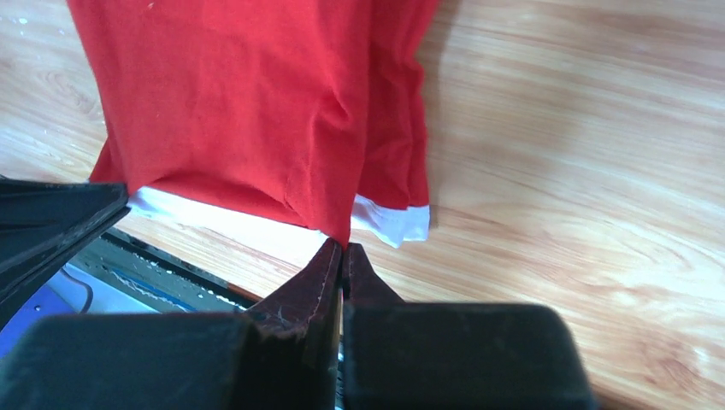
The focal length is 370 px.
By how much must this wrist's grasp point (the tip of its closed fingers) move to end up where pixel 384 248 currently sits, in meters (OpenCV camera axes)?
(0.021, 0.009, 0.070)

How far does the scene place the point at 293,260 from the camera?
0.272m

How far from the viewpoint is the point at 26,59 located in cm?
27.1

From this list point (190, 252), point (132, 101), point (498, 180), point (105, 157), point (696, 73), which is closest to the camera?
point (696, 73)

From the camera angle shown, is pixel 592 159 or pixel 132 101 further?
pixel 132 101

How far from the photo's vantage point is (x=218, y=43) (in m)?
0.169

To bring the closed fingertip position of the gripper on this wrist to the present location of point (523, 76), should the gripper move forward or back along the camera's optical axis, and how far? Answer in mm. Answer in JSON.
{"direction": "back", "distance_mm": 18}

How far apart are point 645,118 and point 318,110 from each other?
0.386ft

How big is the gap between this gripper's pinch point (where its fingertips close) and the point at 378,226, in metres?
0.037

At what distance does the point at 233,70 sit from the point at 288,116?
0.112 feet

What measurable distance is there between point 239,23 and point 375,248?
13.9cm

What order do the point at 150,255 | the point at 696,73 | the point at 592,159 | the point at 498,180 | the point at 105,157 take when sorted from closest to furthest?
the point at 696,73
the point at 592,159
the point at 498,180
the point at 105,157
the point at 150,255

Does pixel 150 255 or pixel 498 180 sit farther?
pixel 150 255

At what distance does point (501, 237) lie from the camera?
0.581ft

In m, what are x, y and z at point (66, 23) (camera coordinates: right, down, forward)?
(-0.182, -0.112, 0.225)

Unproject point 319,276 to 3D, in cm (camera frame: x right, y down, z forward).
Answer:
(-1.1, 2.0, 10.0)

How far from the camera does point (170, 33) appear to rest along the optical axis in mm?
174

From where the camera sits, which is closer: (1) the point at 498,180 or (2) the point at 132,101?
(1) the point at 498,180

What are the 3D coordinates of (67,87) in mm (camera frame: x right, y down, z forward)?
(-215, -85, 268)

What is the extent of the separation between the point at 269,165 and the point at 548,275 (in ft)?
0.484

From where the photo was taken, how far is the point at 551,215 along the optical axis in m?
0.158

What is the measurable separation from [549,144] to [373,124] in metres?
0.069

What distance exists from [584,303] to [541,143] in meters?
0.091

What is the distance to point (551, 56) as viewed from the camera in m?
0.123

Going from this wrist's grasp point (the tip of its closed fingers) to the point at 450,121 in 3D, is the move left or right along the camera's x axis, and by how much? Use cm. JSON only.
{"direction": "right", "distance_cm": 4.4}

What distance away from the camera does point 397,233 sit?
18.4 centimetres

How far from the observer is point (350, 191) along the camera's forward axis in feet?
0.473
